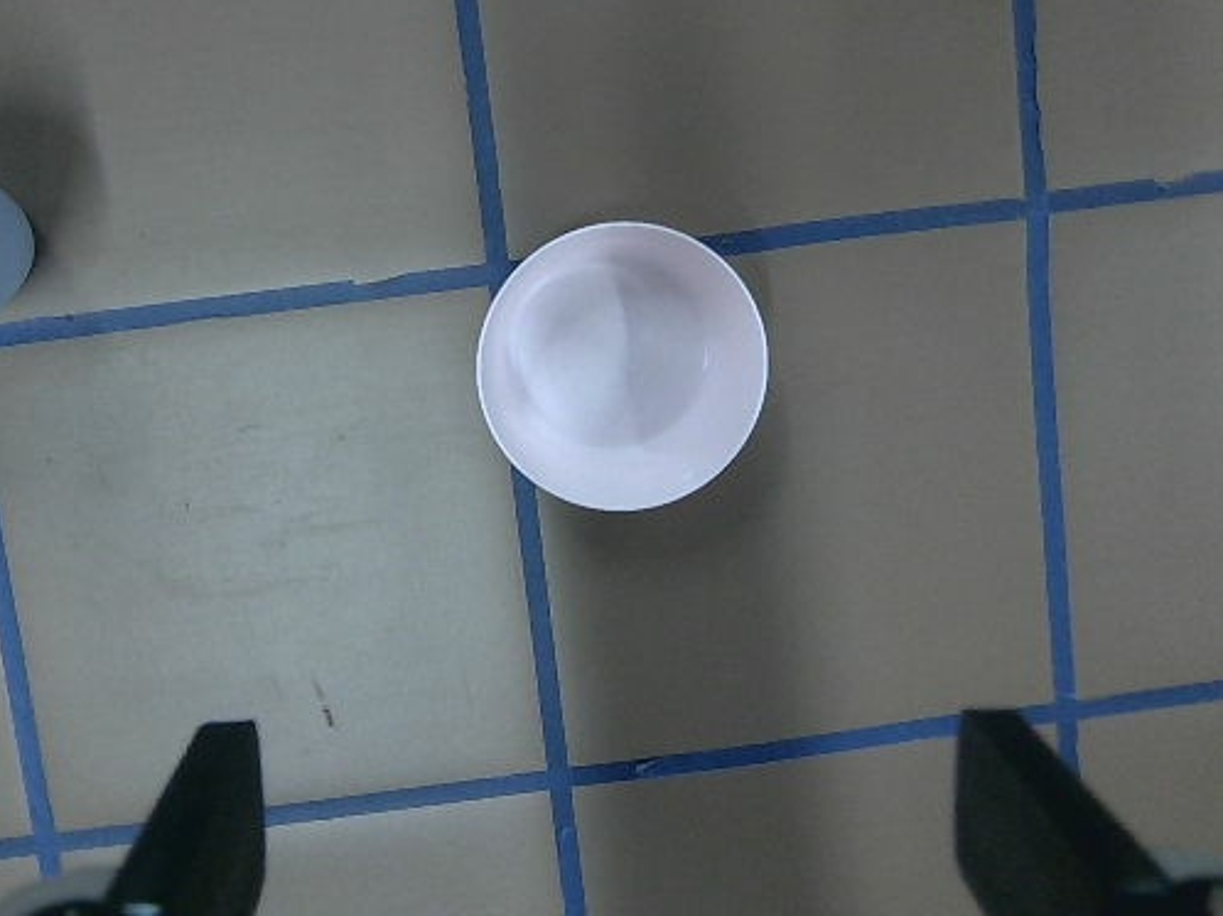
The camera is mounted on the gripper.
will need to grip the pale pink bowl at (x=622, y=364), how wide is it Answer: around 4.8 inches
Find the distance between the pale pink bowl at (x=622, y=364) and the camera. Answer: around 19.9 inches
